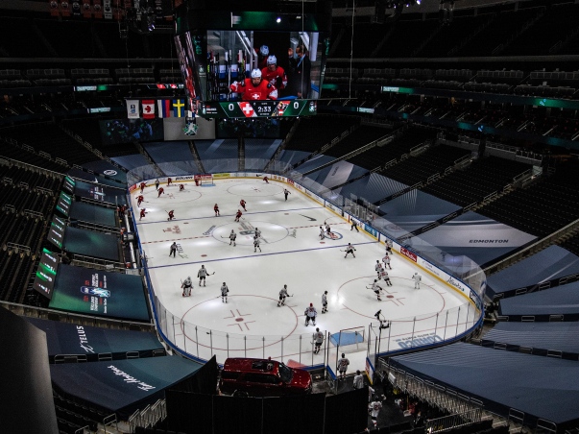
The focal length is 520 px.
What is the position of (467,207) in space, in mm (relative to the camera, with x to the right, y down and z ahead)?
(11385, -585, 33200)

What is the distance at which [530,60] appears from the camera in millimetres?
39338

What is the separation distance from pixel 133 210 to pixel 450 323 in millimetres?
26515

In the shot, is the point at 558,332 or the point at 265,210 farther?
the point at 265,210

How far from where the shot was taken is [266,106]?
1007 inches

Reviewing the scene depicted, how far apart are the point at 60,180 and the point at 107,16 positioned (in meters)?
14.4

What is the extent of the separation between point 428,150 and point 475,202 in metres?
11.5

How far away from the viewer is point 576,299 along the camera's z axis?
2126cm

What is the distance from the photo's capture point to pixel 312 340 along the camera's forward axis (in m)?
18.9

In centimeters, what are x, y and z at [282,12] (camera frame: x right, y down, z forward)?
(-31, -930, 2355)

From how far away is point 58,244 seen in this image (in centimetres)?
2611

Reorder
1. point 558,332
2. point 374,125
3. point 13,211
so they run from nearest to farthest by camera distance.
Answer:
point 558,332 → point 13,211 → point 374,125

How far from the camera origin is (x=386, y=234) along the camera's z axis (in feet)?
104

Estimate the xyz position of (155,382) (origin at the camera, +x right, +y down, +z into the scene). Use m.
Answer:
(-3.91, 4.81, 14.99)

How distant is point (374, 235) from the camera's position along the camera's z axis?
107 feet

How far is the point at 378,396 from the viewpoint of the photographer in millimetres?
16003

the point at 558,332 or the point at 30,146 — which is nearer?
the point at 558,332

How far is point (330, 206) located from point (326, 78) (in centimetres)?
1958

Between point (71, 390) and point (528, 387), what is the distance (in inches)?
481

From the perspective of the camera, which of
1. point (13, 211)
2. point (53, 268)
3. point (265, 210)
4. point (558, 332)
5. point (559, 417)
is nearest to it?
point (559, 417)

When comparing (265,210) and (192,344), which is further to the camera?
(265,210)

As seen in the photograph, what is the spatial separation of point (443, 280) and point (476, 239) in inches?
179

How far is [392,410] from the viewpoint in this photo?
14988 mm
